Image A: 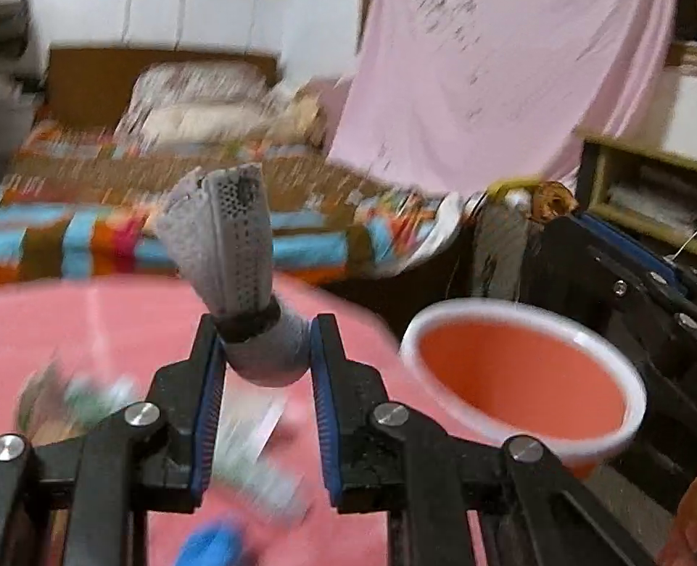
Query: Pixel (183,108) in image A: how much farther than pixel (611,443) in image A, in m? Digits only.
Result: 1.5
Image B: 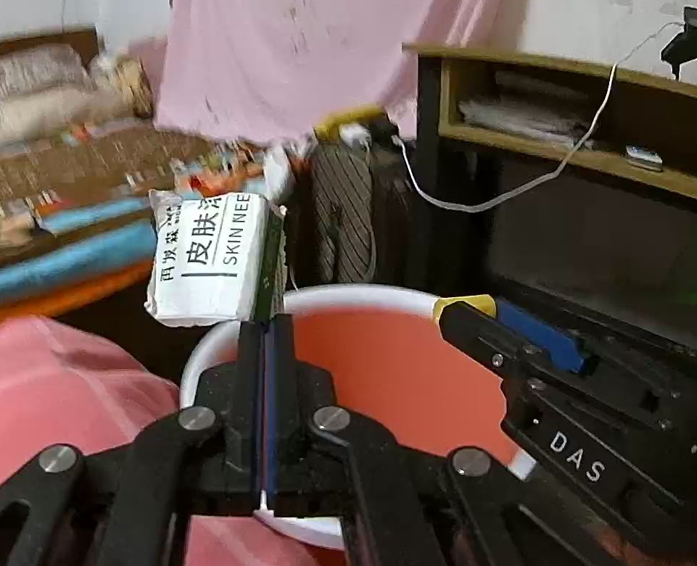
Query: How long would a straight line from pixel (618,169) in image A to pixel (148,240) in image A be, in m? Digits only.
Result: 0.9
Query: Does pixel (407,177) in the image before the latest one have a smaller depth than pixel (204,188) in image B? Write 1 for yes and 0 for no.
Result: 0
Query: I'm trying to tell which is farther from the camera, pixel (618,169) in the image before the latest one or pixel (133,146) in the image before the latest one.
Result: pixel (133,146) in the image before the latest one
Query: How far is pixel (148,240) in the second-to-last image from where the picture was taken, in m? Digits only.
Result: 0.7
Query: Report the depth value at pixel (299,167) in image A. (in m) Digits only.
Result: 1.6
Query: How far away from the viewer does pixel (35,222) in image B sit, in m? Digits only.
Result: 0.7
